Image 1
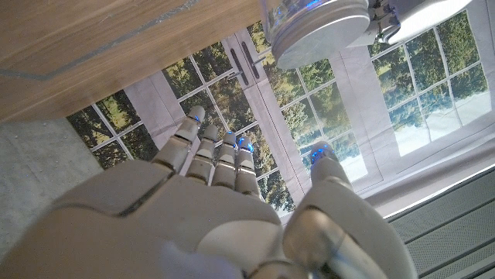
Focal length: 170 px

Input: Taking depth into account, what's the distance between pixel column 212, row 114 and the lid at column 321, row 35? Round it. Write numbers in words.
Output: Fifty-four centimetres
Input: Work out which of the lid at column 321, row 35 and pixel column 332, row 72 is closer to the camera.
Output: The lid at column 321, row 35
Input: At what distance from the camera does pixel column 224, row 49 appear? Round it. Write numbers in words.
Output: Sixty-one centimetres
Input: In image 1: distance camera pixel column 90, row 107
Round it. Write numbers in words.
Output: Sixty-one centimetres
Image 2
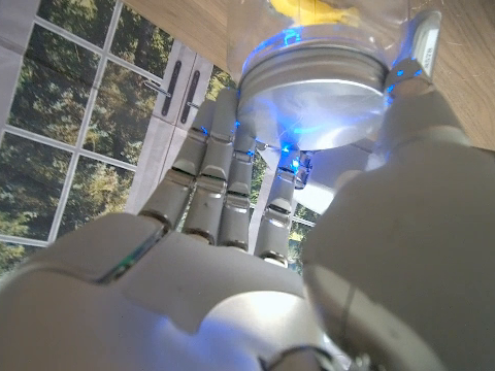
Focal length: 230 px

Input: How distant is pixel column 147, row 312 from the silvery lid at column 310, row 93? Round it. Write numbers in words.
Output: Ten centimetres
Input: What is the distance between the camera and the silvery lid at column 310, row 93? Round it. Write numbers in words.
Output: Eleven centimetres
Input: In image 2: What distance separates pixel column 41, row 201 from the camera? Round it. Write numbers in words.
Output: Forty-eight centimetres
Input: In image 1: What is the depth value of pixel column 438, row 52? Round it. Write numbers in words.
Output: Sixty-five centimetres
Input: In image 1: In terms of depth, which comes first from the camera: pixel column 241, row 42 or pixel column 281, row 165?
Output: Pixel column 241, row 42
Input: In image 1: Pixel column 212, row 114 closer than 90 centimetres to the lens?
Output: Yes
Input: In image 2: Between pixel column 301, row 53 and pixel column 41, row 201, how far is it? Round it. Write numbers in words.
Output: Fifty-eight centimetres
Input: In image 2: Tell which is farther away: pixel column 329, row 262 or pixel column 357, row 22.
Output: Pixel column 357, row 22
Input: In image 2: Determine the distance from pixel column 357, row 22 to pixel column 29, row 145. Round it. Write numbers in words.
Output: Fifty-nine centimetres
